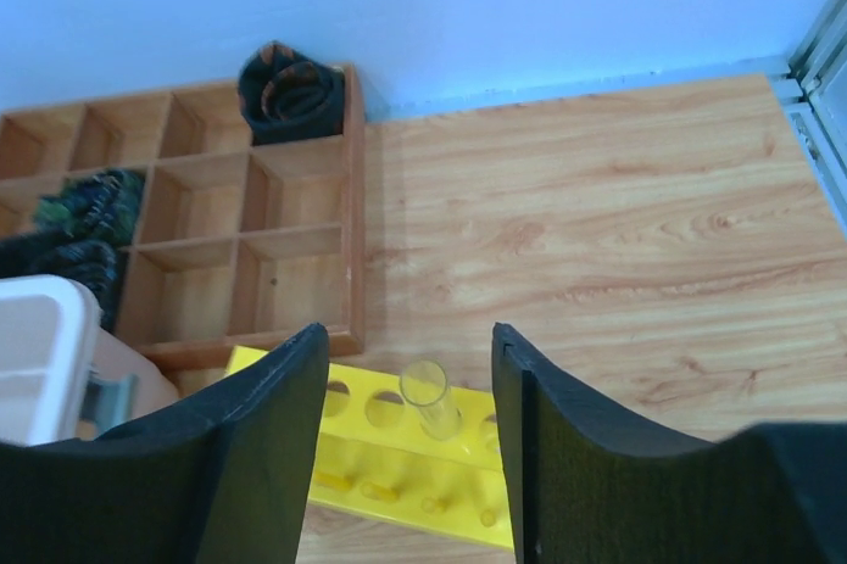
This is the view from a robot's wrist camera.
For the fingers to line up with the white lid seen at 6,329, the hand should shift 252 millimetres left.
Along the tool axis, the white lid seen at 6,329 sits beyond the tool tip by 93 millimetres.
